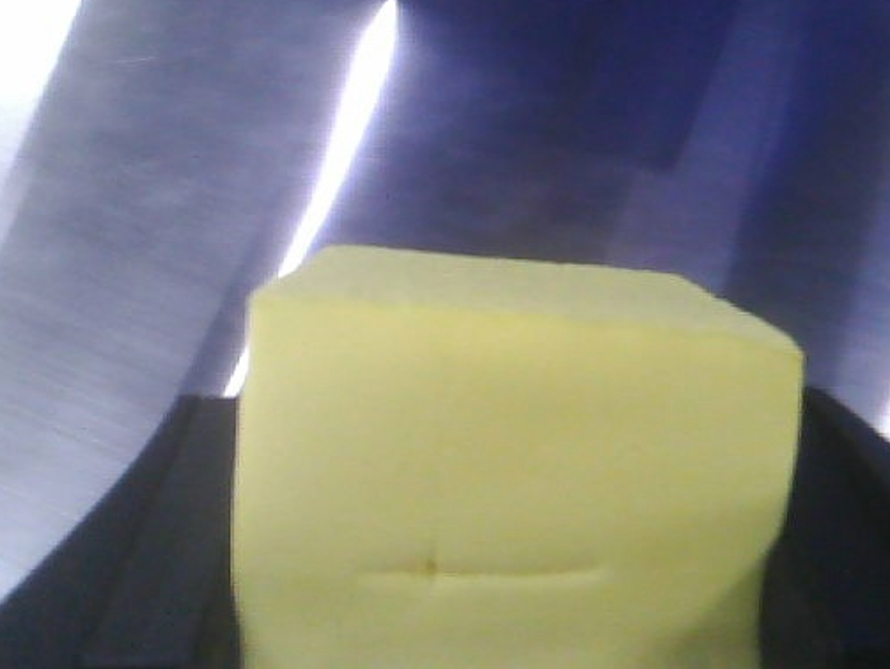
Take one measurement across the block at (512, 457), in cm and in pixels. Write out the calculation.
Real size ≈ 5.1 cm
Edge pixels: (236, 457), (795, 457)
Size in the image = 795 − 236 = 559 px
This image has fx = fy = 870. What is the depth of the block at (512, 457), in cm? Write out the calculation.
Distance from the camera = focal length × real size ÷ size in the image = 870 × 5.1 ÷ 559 = 7.9 cm
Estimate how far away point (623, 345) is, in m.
0.080
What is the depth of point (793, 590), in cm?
7.9
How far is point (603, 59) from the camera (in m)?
0.256
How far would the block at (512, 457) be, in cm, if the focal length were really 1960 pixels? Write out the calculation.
Distance from the camera = focal length × real size ÷ size in the image = 1960 × 5.1 ÷ 559 = 17.9 cm
